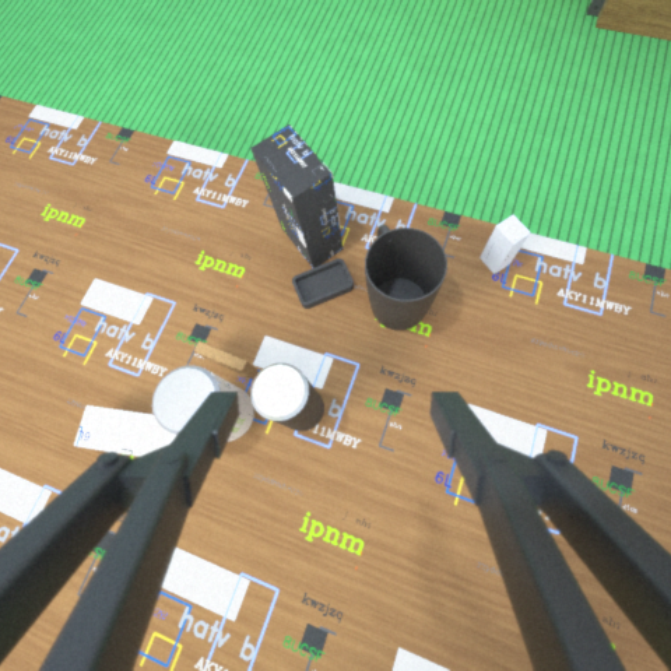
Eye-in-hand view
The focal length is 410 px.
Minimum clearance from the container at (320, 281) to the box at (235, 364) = 99mm
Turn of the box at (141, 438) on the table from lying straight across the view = 8 deg
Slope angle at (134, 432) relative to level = 0 deg
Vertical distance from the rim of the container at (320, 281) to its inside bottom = 11mm
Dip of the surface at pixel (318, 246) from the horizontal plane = 90 deg
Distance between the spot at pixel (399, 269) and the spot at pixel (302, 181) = 167mm
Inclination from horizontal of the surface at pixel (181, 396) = 0 deg
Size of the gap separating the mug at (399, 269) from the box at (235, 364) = 157mm
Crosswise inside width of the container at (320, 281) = 36mm
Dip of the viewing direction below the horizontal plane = 72 deg
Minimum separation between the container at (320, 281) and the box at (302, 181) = 6mm
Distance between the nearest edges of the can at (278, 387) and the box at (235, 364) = 47mm
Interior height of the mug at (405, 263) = 109mm
